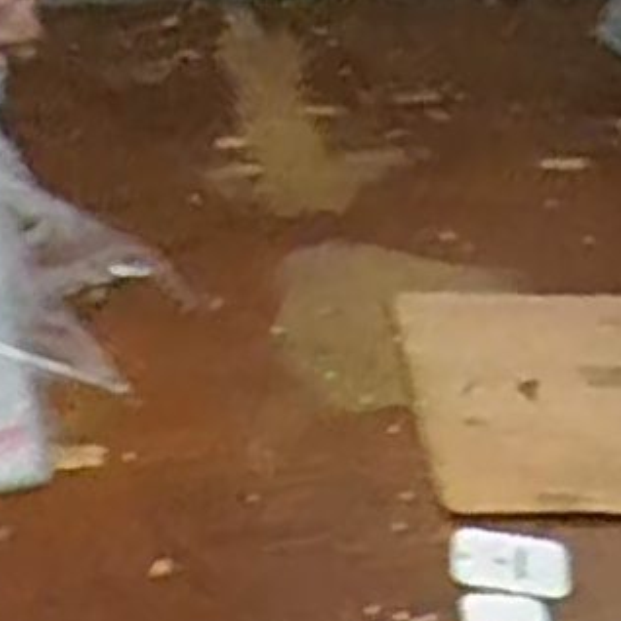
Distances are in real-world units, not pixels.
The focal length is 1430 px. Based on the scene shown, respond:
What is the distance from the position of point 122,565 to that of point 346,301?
0.317 m

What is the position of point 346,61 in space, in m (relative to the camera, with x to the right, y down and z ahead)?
(0.036, -0.250, 1.432)

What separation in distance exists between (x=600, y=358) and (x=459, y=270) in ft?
0.507

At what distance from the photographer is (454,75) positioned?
139.2cm

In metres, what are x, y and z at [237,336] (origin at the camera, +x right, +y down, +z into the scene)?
(-0.053, 0.019, 1.033)

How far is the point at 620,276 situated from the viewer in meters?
1.243

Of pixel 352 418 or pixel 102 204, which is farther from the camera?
pixel 102 204

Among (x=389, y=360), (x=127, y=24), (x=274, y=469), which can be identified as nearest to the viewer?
(x=274, y=469)

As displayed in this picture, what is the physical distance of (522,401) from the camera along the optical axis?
1.045 m

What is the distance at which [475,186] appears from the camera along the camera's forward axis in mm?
1313

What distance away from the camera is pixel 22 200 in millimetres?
1041

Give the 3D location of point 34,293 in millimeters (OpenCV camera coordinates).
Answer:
(-207, -12, 1055)

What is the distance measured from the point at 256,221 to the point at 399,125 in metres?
0.304

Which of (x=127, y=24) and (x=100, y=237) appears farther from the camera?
(x=127, y=24)

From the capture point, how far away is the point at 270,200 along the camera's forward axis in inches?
46.58

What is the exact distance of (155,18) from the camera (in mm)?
1403

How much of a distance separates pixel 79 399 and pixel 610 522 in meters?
0.362

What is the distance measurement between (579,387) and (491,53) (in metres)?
0.470

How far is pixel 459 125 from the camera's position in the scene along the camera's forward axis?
1.396m

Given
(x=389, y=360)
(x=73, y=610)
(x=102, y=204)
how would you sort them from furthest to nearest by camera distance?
(x=102, y=204) → (x=389, y=360) → (x=73, y=610)

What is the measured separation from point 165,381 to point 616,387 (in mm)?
335

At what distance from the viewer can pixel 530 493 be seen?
38.46 inches

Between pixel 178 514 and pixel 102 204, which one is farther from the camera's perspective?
pixel 102 204
